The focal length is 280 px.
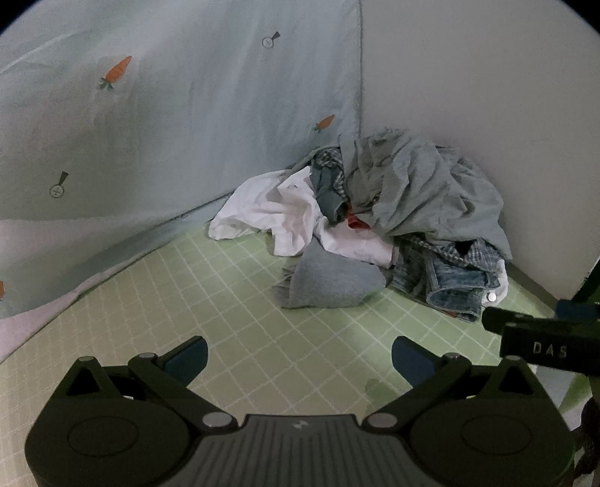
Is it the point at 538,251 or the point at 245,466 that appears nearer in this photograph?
the point at 245,466

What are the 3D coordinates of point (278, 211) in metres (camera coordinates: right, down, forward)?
(-0.051, -0.124, 0.578)

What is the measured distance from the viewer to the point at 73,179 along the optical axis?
1.094 feet

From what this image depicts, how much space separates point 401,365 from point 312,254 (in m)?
0.375

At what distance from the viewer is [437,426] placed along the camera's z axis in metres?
0.053

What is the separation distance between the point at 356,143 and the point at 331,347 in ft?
1.321

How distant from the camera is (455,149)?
0.402m

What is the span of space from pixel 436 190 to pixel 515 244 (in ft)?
0.950

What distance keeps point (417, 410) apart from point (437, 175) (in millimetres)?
382

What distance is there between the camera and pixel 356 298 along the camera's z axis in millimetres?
430

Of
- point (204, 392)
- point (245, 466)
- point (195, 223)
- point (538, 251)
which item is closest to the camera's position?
point (245, 466)

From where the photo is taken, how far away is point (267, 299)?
0.449 m

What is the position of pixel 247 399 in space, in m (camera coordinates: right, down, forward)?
(-0.071, 0.164, 0.329)

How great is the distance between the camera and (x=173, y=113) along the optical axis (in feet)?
1.340

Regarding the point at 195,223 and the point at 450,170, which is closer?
the point at 450,170

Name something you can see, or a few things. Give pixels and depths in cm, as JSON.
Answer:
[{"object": "green grid-patterned mat", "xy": [240, 311], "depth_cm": 43.2}]

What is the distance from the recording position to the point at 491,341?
368 mm

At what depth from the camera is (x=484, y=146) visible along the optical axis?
441 millimetres
